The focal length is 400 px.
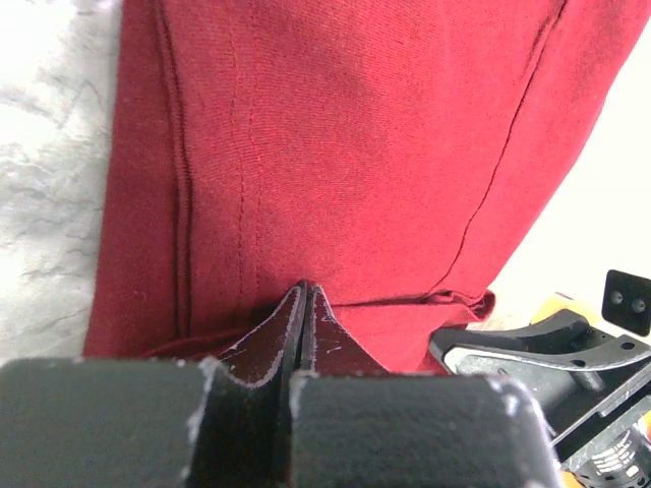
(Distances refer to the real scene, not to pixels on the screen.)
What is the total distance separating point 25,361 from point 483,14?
0.534ft

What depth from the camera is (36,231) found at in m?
0.085

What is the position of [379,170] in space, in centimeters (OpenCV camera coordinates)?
(2.0, -2.7, 14.1)

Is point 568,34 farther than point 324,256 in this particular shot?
Yes

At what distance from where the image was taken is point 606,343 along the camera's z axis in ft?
0.813

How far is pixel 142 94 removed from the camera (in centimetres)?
8.4

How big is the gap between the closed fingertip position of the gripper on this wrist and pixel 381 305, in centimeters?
5.2

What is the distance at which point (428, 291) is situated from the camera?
0.698 feet

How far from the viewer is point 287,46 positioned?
0.098 meters

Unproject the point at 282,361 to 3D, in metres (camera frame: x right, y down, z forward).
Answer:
(-0.008, 0.023, 0.080)

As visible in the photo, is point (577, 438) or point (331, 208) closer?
point (331, 208)

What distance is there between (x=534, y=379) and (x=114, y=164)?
0.829 ft

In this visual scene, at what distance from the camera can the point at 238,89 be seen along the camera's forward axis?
95 mm

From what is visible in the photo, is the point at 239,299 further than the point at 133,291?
Yes

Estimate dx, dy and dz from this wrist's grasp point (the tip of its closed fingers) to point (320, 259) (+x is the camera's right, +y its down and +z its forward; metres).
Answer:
(0.005, -0.013, -0.005)

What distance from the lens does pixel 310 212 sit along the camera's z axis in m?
0.130

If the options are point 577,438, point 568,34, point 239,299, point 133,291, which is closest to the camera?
point 133,291

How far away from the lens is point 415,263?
18.9 centimetres

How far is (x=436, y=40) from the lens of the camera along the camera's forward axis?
0.415 feet

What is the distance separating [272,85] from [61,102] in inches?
1.83

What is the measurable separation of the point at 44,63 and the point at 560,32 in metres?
0.197

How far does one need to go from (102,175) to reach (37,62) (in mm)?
24

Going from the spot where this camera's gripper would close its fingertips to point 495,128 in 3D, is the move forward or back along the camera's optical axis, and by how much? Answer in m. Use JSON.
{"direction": "forward", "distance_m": 0.027}

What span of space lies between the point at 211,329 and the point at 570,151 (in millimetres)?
218

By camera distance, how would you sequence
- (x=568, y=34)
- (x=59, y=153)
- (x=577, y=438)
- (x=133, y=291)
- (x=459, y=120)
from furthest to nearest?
(x=577, y=438)
(x=568, y=34)
(x=459, y=120)
(x=133, y=291)
(x=59, y=153)

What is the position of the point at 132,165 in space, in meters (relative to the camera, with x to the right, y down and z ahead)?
(-0.043, -0.018, 0.089)

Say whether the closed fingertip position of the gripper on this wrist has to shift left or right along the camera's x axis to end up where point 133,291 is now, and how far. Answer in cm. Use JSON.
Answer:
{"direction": "left", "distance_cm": 4.3}
